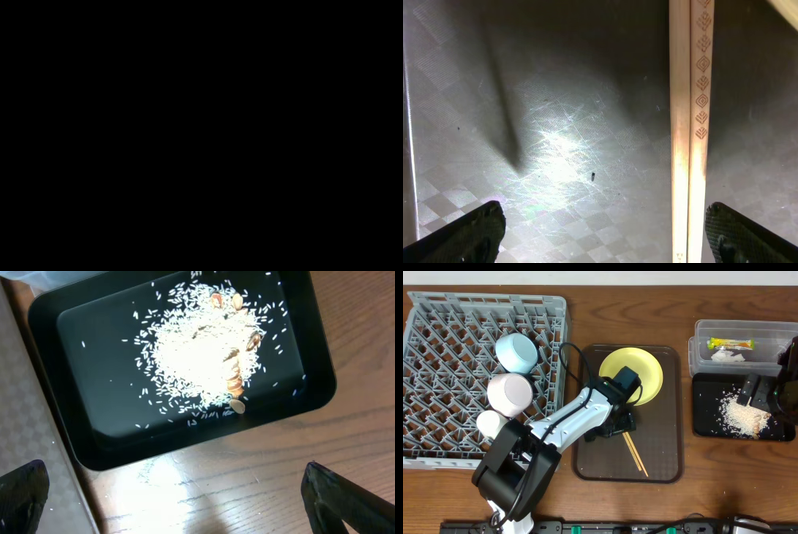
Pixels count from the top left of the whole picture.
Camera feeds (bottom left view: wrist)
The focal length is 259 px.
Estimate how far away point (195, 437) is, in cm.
28.3
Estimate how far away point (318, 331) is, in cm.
25.0
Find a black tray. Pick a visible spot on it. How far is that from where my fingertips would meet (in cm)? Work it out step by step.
Where the fingertips would meet: at (171, 484), depth ≈ 9.5 cm
Black tray: at (78, 447), depth ≈ 27.6 cm
Forward = object depth - fingertip depth = 27.6 - 9.5 = 18.1 cm
Right of the fingertips ≈ -9.9 cm
Down from the fingertips ≈ 2.7 cm
Distance = √(forward² + right² + down²) = √(18.1² + (-9.9)² + 2.7²) = 20.8 cm
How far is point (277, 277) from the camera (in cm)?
27.7
